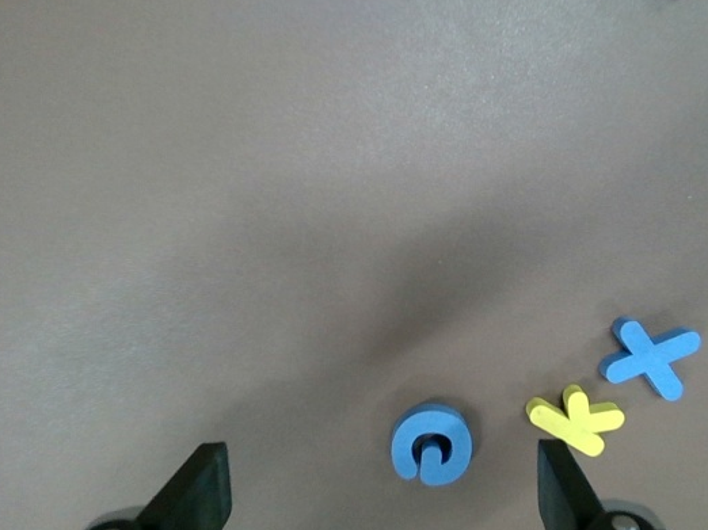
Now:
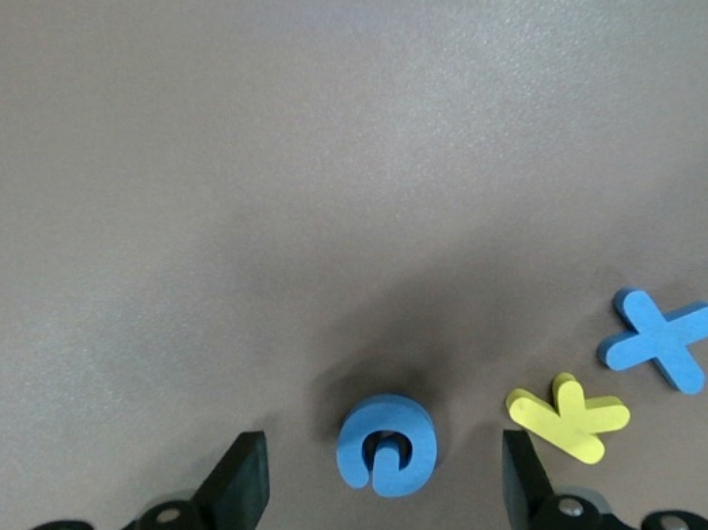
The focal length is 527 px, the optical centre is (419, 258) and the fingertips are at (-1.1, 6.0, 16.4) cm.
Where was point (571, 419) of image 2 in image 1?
[578, 421]
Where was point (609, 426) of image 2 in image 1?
[608, 426]
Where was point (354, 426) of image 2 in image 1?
[406, 430]
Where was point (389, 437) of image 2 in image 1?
[433, 438]
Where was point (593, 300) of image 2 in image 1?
[595, 326]
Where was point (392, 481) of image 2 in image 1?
[436, 473]
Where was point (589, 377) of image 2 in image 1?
[592, 388]
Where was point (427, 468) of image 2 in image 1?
[465, 461]
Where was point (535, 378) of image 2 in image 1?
[548, 389]
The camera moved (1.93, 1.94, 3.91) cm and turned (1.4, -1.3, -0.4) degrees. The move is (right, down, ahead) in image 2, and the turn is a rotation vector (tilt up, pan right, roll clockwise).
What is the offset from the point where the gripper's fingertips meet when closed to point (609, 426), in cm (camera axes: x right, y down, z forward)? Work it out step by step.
Same point in image 1: (608, 426)
Lens distortion: small, but the shift is too small to rely on once the turn is undone
Depth by eye ≈ 16.2 cm
Right of the camera = (x - centre x) × depth / focal length = (609 - 419) × 16.2 / 527 = 5.8 cm
Down from the camera = (y - centre y) × depth / focal length = (426 - 258) × 16.2 / 527 = 5.2 cm
From the fingertips = (right, down, depth) - fingertips = (5.8, 5.2, 16.2) - (-1.1, 6.0, 16.4) = (6.9, -0.8, -0.2) cm
Between the fingers? no
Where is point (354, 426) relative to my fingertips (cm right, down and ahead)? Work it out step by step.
Same point in image 1: (406, 430)
Lens distortion: small
With the camera's turn undone = (406, 430) rotated by (-1.4, 1.3, 0.4) degrees = (417, 444)
Shift in x = 417 - 354 = 63 px
Pixels from centre = 417 - 419 = -2 px
Depth = (focal length × move right - pixels from centre × move ahead) / shift = (527 × 1.93 - (-2) × 3.91) / 63 = (1017.11 - (-7.82)) / 63 = 1024.93 / 63 = 16.3 cm
Right of the camera = (x - centre x) × depth / focal length = (354 - 419) × 16.3 / 527 = -2.0 cm
Down from the camera = (y - centre y) × depth / focal length = (426 - 258) × 16.3 / 527 = 5.2 cm
From the fingertips = (right, down, depth) - fingertips = (-2.0, 5.2, 16.3) - (-1.1, 6.0, 16.4) = (-0.9, -0.8, -0.1) cm
Between the fingers? yes
